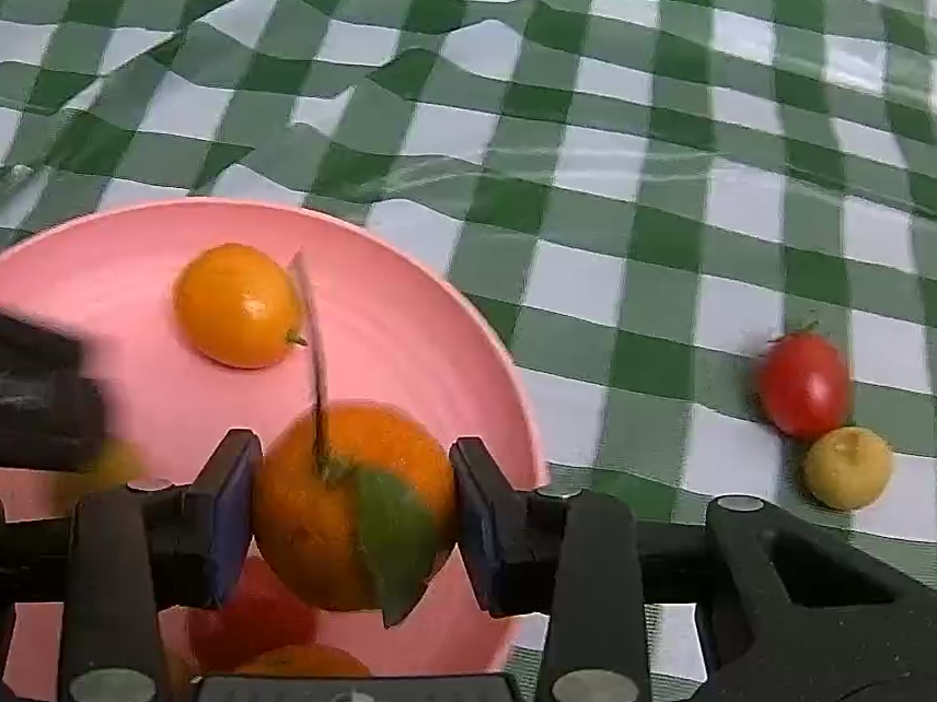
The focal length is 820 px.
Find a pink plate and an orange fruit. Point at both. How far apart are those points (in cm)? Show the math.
Pink plate: at (404, 340), depth ~ 24.8 cm
Orange fruit: at (240, 311), depth ~ 24.0 cm
Gap across the image ~ 5.0 cm
Depth gap = 24.8 - 24.0 = 0.8 cm
Distance = sqrt(gap across the image**2 + depth gap**2) = sqrt(5.0**2 + 0.8**2) = 5.1 cm
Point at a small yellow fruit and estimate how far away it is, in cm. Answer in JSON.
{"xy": [847, 468], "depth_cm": 20.5}
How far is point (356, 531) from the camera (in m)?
0.114
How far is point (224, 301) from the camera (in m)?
0.241
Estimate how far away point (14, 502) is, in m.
0.216
